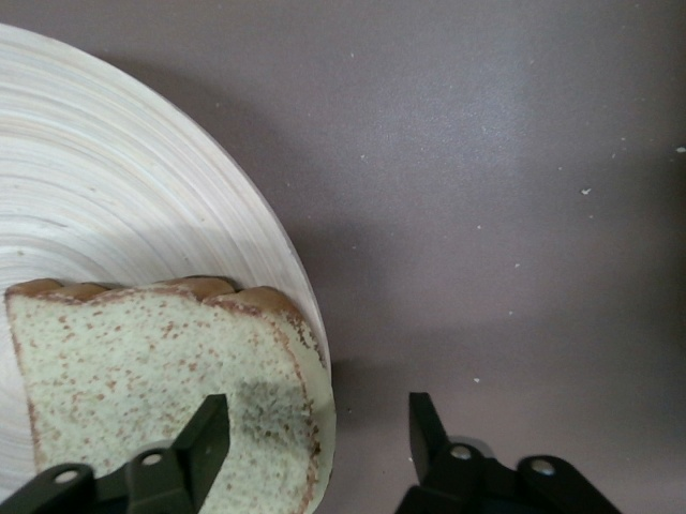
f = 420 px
Could you figure out which of the spot at (441,435) and the bread at pixel (139,363) is farther away? The bread at pixel (139,363)
Relative to the camera, is the spot at (339,203) farther off than the spot at (203,213)? Return a boolean. True
closer to camera: the spot at (548,95) or the spot at (271,391)? The spot at (271,391)
is the spot at (405,398) further away than 280mm from cam
Return a boolean. False
How far does the spot at (565,417) lie from the point of view of this shot? A rough figure will do. 218mm
